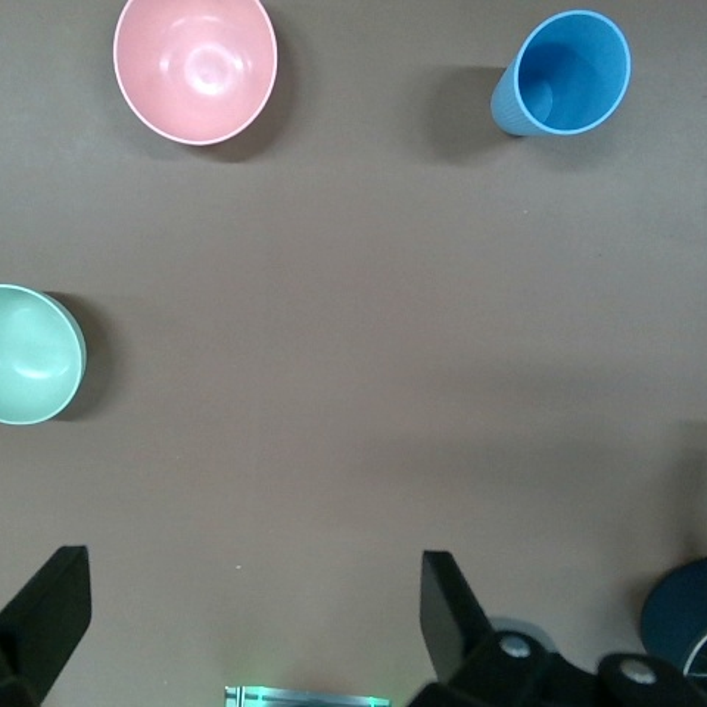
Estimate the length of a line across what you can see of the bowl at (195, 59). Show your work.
Real span ≈ 13.2 cm
Edges: (117, 72), (276, 72)
Span in pixels = 276 - 117 = 159 px
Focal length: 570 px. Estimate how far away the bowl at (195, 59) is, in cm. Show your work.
Depth = focal length * real span / span in pixels = 570 * 13.2 / 159 = 47.3 cm
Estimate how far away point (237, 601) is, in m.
0.64
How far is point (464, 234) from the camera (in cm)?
53.9
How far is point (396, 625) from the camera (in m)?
0.64
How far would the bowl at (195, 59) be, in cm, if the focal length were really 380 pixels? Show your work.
Depth = focal length * real span / span in pixels = 380 * 13.2 / 159 = 31.5 cm
